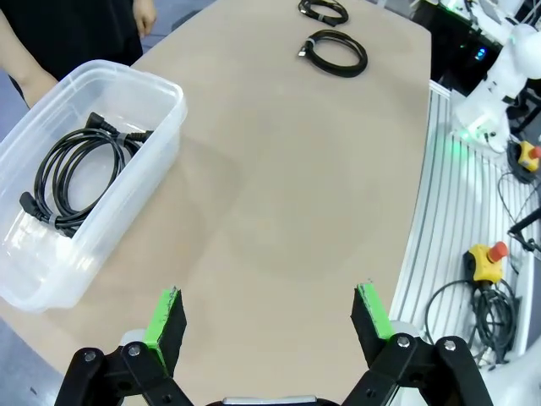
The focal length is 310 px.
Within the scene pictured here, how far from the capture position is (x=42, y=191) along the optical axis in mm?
357

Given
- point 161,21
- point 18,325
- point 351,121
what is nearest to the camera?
point 18,325

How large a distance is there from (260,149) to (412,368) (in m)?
0.420

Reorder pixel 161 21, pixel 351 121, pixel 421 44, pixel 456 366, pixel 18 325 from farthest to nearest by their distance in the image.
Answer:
1. pixel 161 21
2. pixel 421 44
3. pixel 351 121
4. pixel 18 325
5. pixel 456 366

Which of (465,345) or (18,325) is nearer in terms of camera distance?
(465,345)

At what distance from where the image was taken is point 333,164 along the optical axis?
0.483m

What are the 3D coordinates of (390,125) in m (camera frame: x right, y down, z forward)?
(0.234, -0.160, 0.546)

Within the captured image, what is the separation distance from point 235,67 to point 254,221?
0.331 meters

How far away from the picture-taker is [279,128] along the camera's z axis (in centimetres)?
50.0

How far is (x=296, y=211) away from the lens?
0.436m

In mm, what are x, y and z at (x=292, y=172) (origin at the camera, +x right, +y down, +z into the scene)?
(35, -54, 465)

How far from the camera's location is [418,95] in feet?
2.002

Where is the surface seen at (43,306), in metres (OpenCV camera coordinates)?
(-0.227, 0.099, 0.236)

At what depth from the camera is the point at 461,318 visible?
542 millimetres

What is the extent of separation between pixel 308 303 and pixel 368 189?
0.207 m

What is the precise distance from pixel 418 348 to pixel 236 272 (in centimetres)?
30.9

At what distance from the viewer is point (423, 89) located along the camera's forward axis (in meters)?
0.627

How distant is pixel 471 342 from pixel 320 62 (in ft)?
2.196

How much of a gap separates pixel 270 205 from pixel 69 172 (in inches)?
12.11

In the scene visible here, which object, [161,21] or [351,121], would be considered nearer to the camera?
[351,121]

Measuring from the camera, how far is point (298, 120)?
51.5 centimetres

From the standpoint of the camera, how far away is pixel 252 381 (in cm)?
32.8

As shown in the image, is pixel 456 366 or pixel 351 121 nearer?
pixel 456 366
